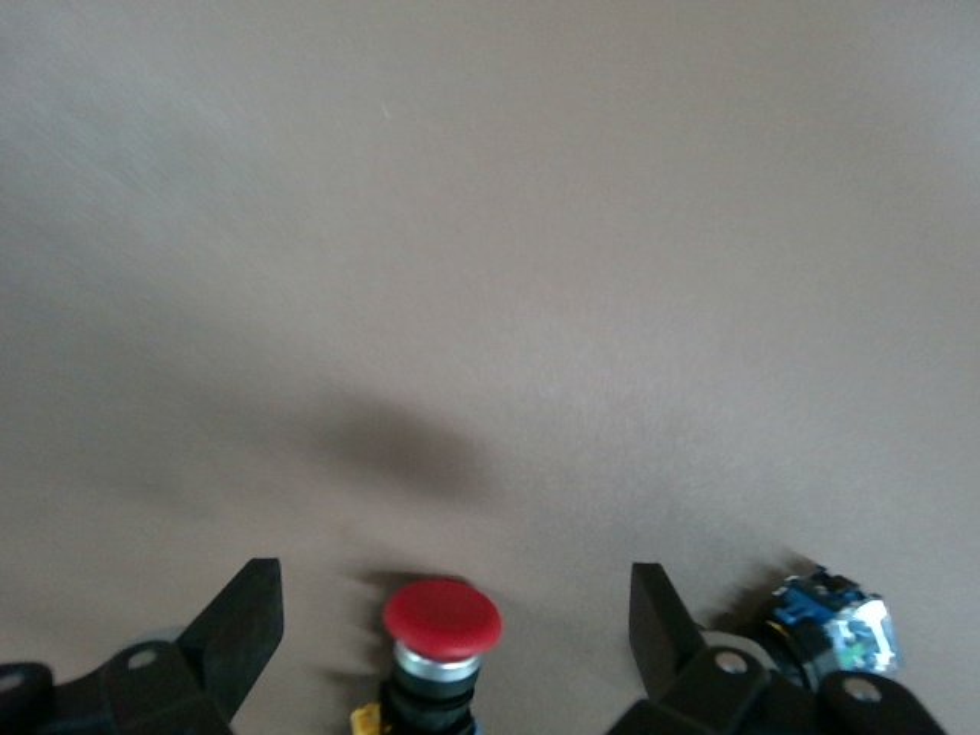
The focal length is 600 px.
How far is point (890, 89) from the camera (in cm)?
21.9
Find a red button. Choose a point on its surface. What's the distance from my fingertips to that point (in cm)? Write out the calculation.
Where the fingertips would meet: at (457, 598), depth ≈ 16.4 cm
Red button: at (447, 620), depth ≈ 18.8 cm
Forward = object depth − fingertip depth = 18.8 − 16.4 = 2.4 cm
Right of the fingertips ≈ -0.5 cm
Down from the fingertips ≈ 1.6 cm
Straight-line distance = √(forward² + right² + down²) = √(2.4² + (-0.5)² + 1.6²) = 2.9 cm
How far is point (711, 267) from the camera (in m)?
0.214
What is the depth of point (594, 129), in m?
0.201
